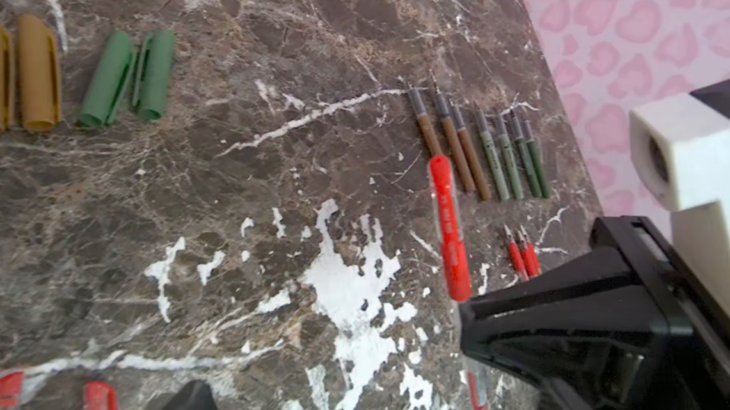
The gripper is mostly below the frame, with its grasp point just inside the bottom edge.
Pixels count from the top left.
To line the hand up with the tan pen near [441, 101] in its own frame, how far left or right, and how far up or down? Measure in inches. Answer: Right by 3.0in, down by 3.2in.
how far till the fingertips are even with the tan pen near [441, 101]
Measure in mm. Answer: 403mm.
